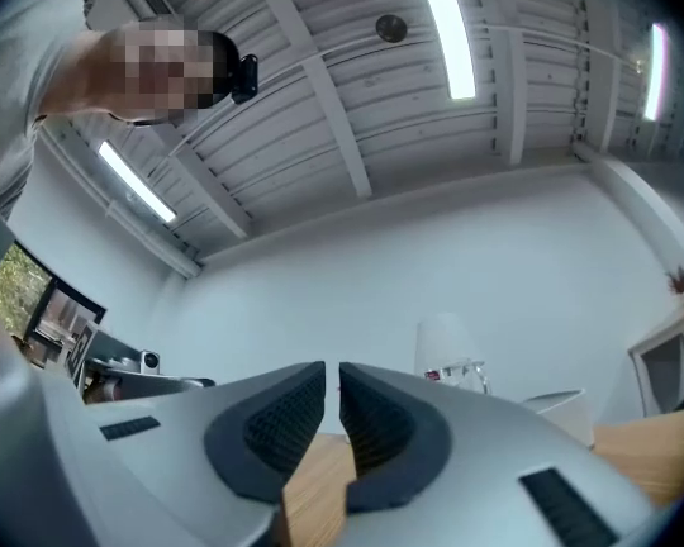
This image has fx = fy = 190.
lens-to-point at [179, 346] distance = 6.1 feet
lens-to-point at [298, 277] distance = 5.6 feet
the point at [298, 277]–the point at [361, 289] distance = 2.0 feet
